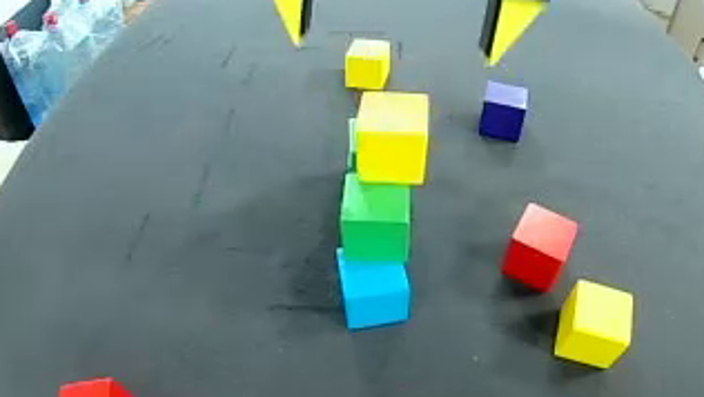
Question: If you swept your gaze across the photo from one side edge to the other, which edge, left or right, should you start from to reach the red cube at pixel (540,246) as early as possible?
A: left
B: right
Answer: B: right

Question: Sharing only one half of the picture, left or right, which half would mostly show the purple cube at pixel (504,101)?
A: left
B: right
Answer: B: right

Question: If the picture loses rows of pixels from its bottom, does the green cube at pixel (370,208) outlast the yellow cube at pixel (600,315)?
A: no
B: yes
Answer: B: yes

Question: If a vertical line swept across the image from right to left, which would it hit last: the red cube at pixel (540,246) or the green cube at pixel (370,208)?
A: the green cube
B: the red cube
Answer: A: the green cube

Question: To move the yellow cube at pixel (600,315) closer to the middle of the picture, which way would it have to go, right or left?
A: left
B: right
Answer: A: left

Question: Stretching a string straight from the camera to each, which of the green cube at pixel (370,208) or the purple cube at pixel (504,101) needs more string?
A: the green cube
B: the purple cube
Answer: B: the purple cube

